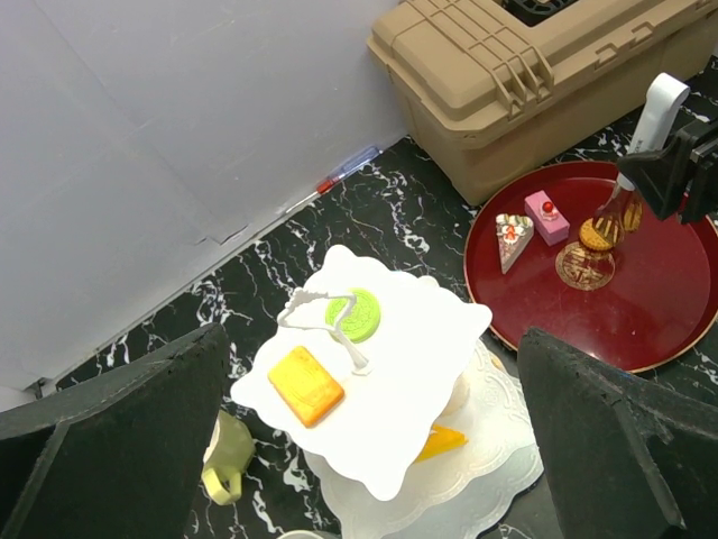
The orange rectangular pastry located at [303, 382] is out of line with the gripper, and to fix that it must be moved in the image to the right.
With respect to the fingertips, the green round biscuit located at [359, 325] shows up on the left side of the frame.
